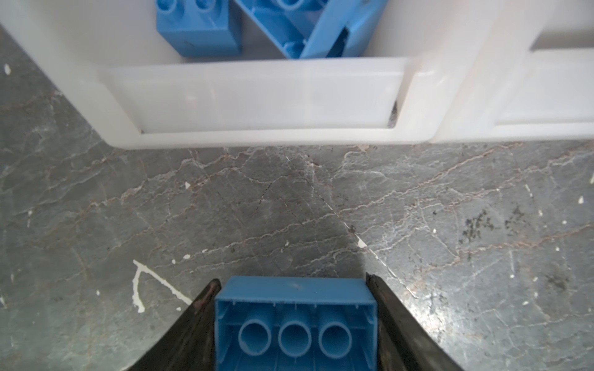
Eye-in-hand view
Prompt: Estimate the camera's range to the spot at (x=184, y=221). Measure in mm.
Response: About 108 mm

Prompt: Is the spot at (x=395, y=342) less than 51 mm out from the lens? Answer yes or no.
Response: No

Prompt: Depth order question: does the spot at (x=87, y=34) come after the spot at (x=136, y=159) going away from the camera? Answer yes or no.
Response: No

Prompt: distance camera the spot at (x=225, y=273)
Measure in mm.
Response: About 106 mm

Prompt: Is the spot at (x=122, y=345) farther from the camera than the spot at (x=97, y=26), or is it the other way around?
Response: The spot at (x=122, y=345)

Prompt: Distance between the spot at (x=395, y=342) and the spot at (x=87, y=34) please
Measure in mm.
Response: About 131 mm

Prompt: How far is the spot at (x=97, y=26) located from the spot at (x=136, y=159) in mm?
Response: About 62 mm

